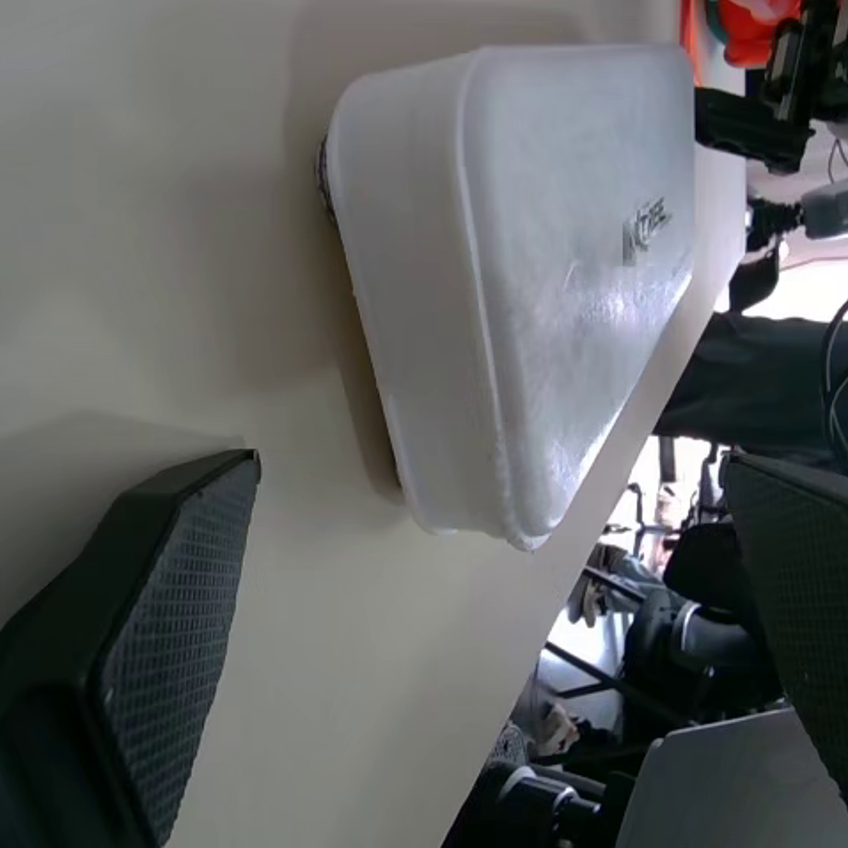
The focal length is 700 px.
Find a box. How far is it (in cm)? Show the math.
Position in the image: (527, 263)
Opposite edges: (508, 46), (516, 545)
Span in the image = sqrt((516 - 508)^2 + (545 - 46)^2) = 499 px
True span ≈ 7.9 cm
Depth = focal length * true span / span in the image = 700 * 7.9 / 499 = 11.1 cm
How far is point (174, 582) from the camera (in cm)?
7.0
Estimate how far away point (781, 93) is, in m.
0.272
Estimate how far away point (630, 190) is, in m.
0.162
